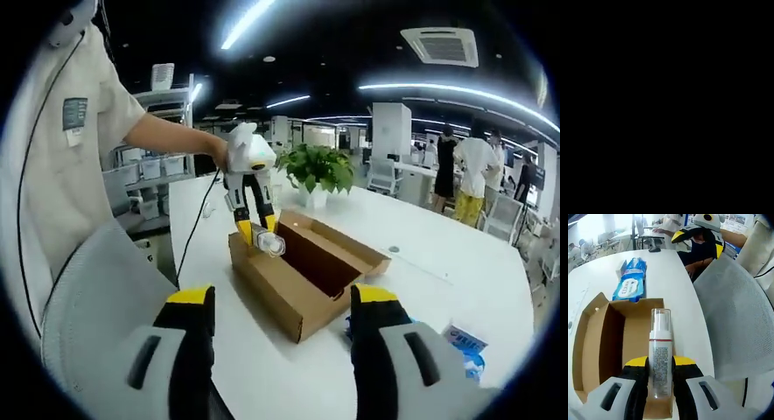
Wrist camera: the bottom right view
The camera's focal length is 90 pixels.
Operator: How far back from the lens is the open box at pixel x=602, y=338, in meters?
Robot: ~0.162m
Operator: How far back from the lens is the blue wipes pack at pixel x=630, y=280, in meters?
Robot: ~0.330m
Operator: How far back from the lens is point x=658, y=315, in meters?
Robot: ~0.116m
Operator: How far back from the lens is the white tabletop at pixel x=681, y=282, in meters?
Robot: ~0.410m
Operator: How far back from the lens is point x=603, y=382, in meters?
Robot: ~0.120m
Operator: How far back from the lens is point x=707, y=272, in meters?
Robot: ~0.347m
